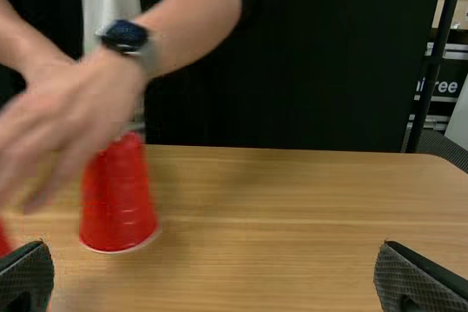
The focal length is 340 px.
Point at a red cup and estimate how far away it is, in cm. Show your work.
Location: (120, 222)
Edges: (83, 200), (148, 188)
Size in the image = √((148 - 83)² + (200 - 188)²) = 66 px
Actual size ≈ 7.1 cm
Depth = focal length · actual size / size in the image = 340 · 7.1 / 66 = 36.6 cm
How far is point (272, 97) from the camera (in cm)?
90.2
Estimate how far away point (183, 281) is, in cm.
33.6
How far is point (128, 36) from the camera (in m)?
0.330
